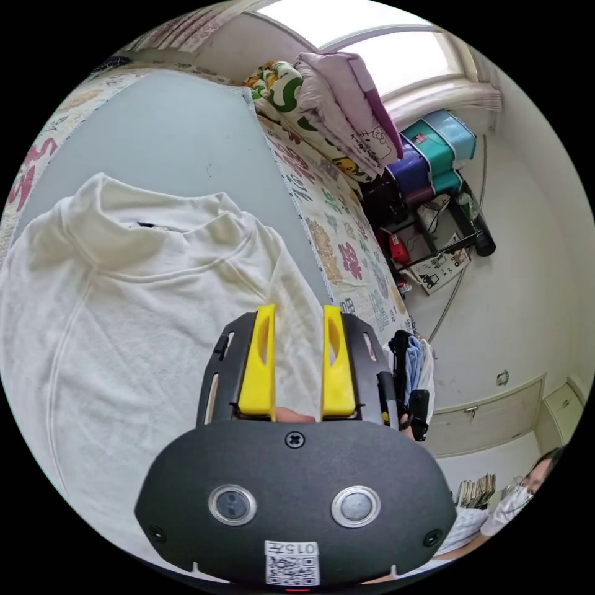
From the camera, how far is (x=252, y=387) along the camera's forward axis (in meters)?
0.068

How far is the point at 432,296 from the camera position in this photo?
1850 millimetres

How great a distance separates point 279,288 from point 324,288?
0.143m

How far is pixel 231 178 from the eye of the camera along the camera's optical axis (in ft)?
0.836

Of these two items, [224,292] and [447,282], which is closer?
[224,292]

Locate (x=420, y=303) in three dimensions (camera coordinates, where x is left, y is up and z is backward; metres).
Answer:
(-1.587, 0.007, -1.951)

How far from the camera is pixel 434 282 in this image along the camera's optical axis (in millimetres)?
1771

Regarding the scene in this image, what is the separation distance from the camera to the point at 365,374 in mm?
73

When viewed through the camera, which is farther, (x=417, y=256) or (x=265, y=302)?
(x=417, y=256)

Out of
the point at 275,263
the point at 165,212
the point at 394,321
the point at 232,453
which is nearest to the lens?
the point at 232,453

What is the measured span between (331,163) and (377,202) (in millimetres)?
848

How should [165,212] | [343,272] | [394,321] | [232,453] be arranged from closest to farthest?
[232,453] → [165,212] → [343,272] → [394,321]

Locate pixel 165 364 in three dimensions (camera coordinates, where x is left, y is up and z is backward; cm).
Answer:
(12.1, -5.5, -12.5)

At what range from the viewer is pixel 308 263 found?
0.340m

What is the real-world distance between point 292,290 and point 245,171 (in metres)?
0.274

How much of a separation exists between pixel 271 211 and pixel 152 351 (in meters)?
0.304

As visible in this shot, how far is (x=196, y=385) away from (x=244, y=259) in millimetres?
156

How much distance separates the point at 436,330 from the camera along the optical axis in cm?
183.3

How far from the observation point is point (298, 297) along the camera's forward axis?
0.256 metres

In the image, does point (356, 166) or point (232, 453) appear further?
point (356, 166)

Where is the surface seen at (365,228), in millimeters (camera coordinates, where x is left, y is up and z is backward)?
(-416, 466, -975)

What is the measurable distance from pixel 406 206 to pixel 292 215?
1.957m

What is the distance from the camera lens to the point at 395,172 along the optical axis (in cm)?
117.2
